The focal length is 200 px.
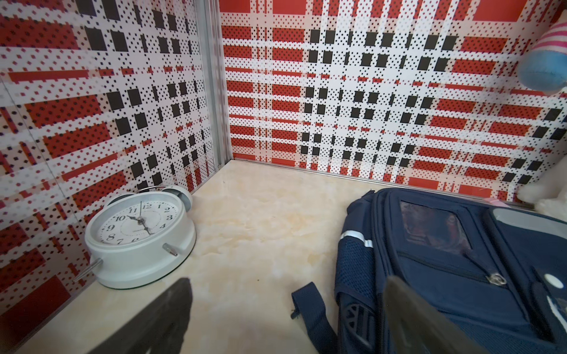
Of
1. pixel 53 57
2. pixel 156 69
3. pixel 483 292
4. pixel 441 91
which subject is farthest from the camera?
pixel 441 91

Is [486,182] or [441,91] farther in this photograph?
[486,182]

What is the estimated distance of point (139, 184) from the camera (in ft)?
1.10

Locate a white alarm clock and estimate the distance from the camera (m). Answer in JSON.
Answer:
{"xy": [138, 227], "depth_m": 0.248}

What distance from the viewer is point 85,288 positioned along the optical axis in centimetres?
22.9

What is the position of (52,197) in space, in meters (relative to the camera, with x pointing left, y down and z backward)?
(0.272, 0.025, -0.231)

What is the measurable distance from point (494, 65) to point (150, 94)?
630 millimetres

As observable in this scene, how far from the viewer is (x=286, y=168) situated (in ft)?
1.64

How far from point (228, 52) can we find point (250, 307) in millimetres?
488

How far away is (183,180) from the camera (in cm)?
43.7

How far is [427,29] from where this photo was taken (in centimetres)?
37.5

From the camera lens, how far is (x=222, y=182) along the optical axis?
0.44 meters

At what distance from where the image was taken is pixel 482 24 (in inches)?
13.99

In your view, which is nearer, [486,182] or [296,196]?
[296,196]

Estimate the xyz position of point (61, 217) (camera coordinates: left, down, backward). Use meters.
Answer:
(0.272, 0.049, -0.240)

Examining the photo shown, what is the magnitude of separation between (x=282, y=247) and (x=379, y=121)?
361mm

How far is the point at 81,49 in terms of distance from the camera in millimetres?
238

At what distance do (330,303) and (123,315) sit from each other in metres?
0.22
